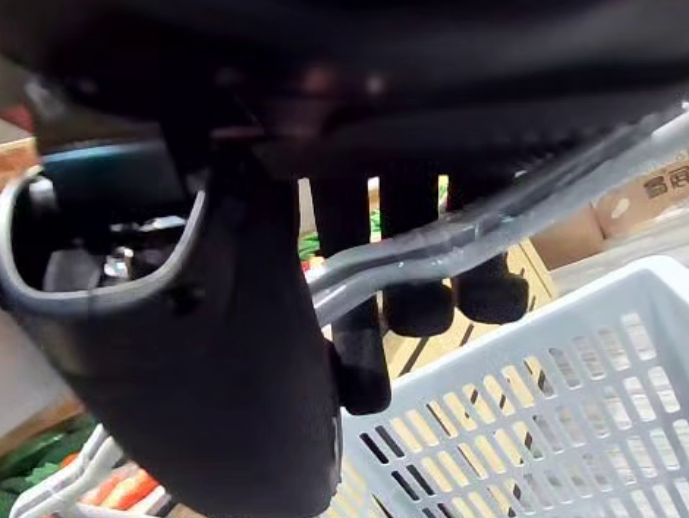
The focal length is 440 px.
Tell me which of pixel column 547, row 160 and pixel column 359, row 198 sits nearer to the lens.

pixel column 547, row 160

Tell me which of pixel column 619, row 128 and pixel column 510, row 273 sits nearer to the lens.

pixel column 619, row 128

Tell me which of pixel column 576, row 501 and pixel column 579, row 178 sits nearer to the lens.

pixel column 579, row 178

Estimate depth: pixel column 285, row 304.

~6.7 centimetres

Distance of pixel column 510, row 273 relative to pixel column 579, row 178?

~4.7 centimetres

